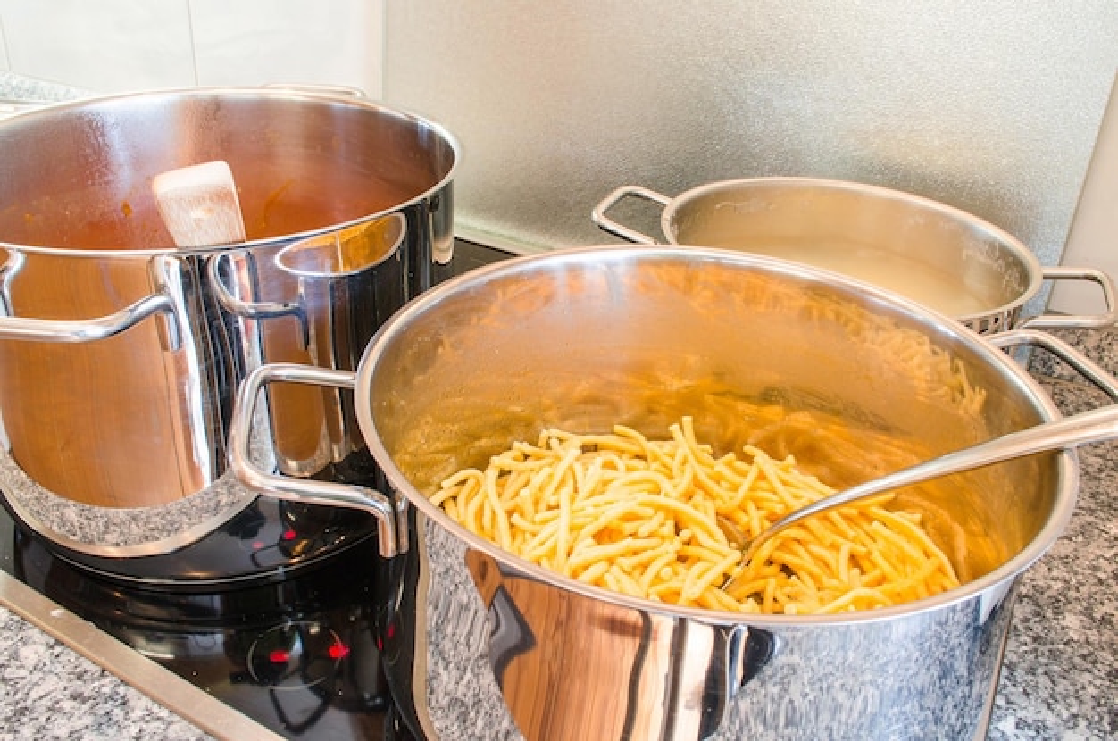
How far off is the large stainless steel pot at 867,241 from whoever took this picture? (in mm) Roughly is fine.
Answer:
About 958 millimeters.
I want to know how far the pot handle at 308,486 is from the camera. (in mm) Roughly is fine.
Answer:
About 645 millimeters.
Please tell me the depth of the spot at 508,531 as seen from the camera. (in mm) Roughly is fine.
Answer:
About 765 millimeters.
